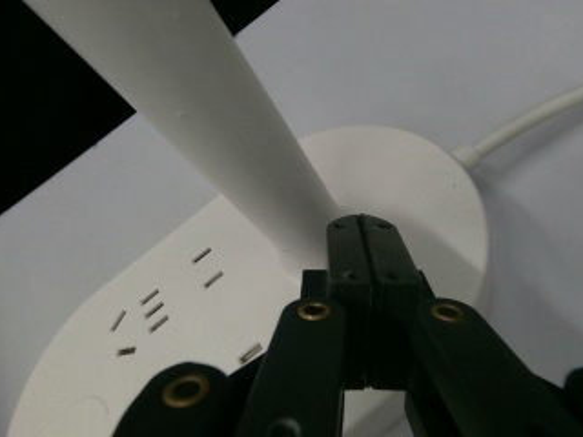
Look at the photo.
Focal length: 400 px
Looking at this photo, what's the depth of the post near x=208, y=119, in cm? Answer in a sentence.
Answer: From the viewpoint of this photo, the post near x=208, y=119 is 7.5 centimetres away.
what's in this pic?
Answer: A black gripper with brass-coloured fittings is in front of a white base with a slanted-looking pole, outlet-like slots and a white cable, on a pale surface with a black area at the upper left.
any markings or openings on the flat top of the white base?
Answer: Yes, it has a group of short, narrow slots like those of a power outlet.
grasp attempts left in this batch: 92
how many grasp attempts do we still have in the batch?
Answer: There are 92 grasp attempts left.
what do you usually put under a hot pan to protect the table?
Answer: A trivet
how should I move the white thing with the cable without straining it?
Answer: Lift it by the base or the upright pole, and leave slack in the cable rather than pulling on it.
Does the camera see the spot at x=523, y=141 from a shorter distance than the spot at x=86, y=164? (Y/N)
Answer: Y.
